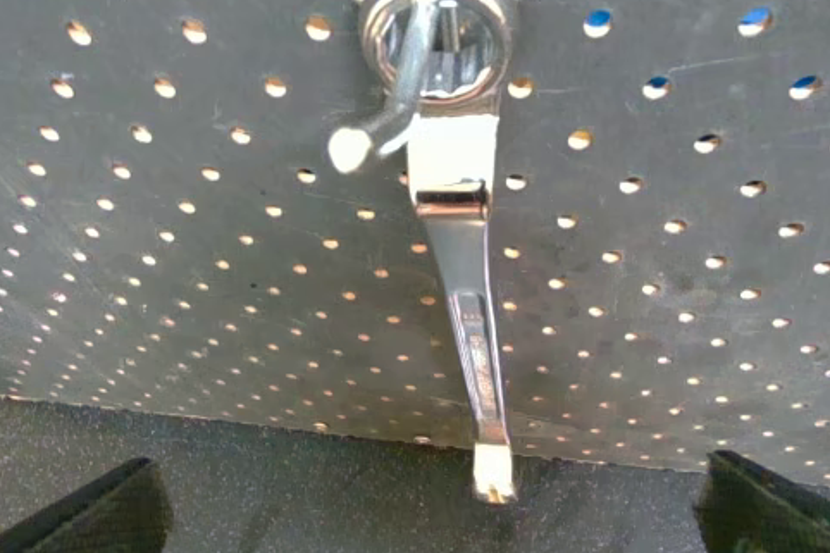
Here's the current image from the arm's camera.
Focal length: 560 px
Q: The gripper should point straight at the pegboard at [142, 259]. How far must it move in each in-plane direction? Report lengths in inches. Digits only. Count right and down as positive.
A: [-3.8, -0.1]
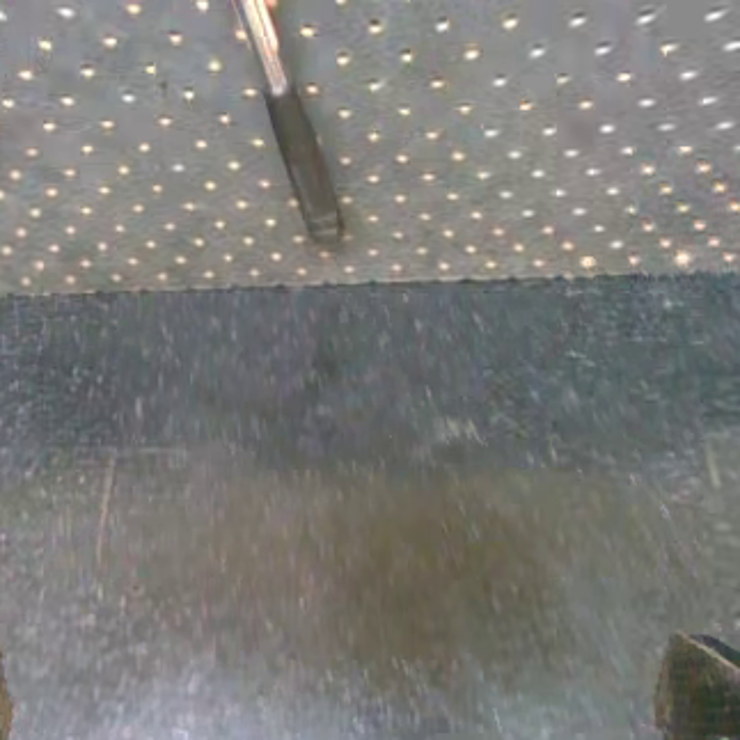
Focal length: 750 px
Q: The gripper should point straight at the pegboard at [686, 136]. How far must it move in each in-plane direction? Report lengths in inches. Digits only. Use signs: + is right and down.
A: [5.9, -1.1]
